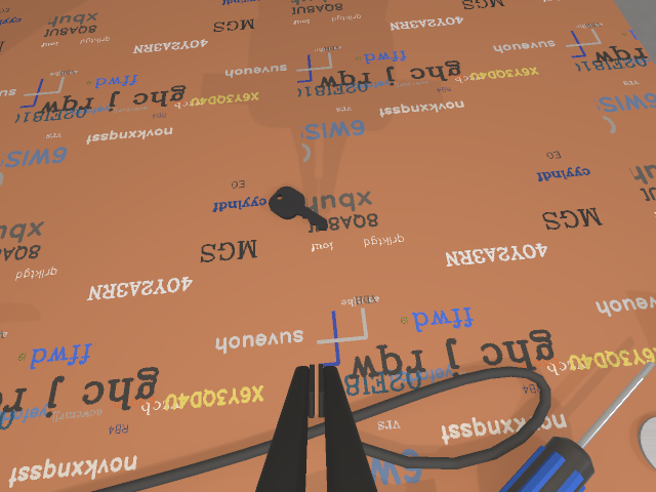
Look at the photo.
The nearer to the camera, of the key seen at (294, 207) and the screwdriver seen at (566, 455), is the screwdriver.
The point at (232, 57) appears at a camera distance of 0.307m.
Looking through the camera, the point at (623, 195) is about 0.242m away.
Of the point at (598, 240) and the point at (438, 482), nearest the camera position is the point at (438, 482).
